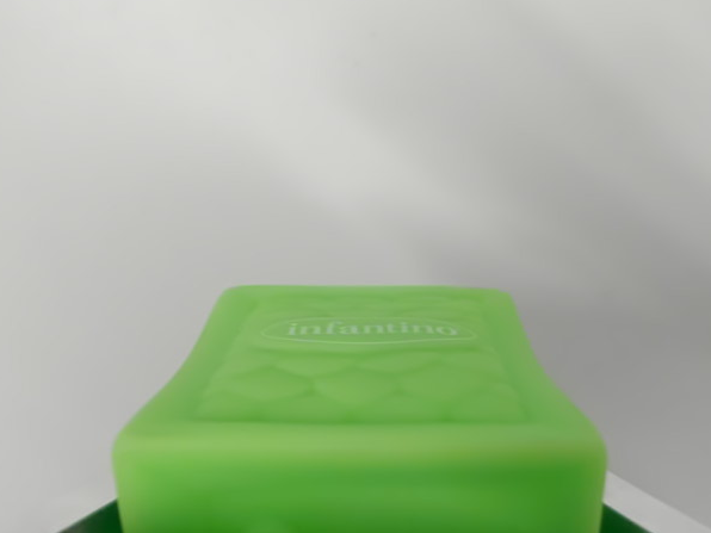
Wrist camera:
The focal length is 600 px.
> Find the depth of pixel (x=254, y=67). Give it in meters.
0.212 meters
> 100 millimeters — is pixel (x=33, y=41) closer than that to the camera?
nope
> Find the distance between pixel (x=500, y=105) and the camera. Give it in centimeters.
21.3 centimeters
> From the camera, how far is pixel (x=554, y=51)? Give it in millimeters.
207 millimeters
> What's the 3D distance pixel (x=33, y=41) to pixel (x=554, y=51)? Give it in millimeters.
178 millimeters
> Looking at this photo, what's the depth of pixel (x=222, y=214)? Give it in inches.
8.9 inches
